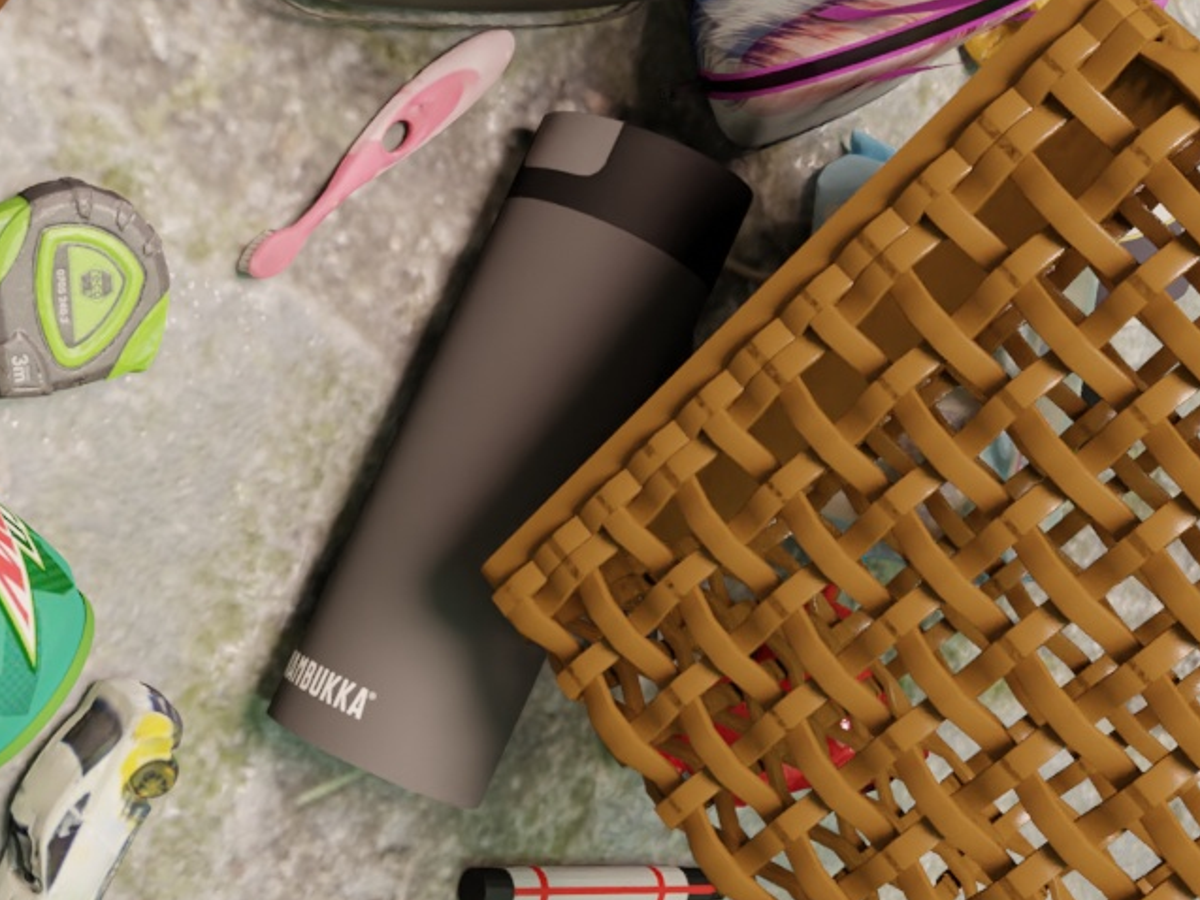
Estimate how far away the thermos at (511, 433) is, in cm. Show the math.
Edges: (661, 134), (362, 771)
Physical size across the line of sight ~ 25.2 cm
Size in pixels = sqrt((661 - 362)**2 + (771 - 134)**2) = 704 px
Focal length ~ 1730 px
Depth = focal length * physical size / size in pixels = 1730 * 25.2 / 704 = 61.9 cm
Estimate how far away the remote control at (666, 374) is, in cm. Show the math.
Edges: (691, 331), (651, 637)
Physical size across the line of sight ~ 12.5 cm
Size in pixels = sqrt((691 - 651)**2 + (637 - 331)**2) = 309 px
Depth = focal length * physical size / size in pixels = 1730 * 12.5 / 309 = 70.0 cm
